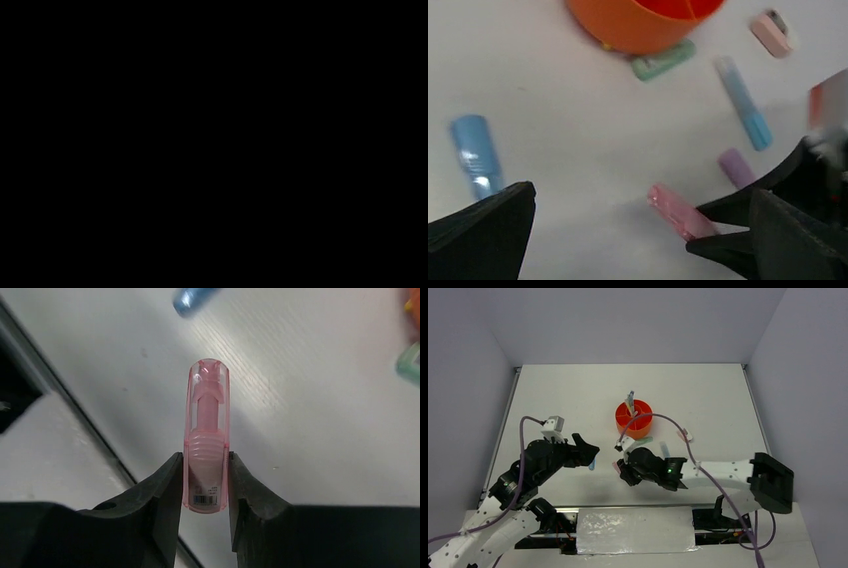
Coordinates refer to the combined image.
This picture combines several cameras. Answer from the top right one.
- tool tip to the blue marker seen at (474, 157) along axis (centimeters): 10
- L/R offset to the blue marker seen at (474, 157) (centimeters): left 13
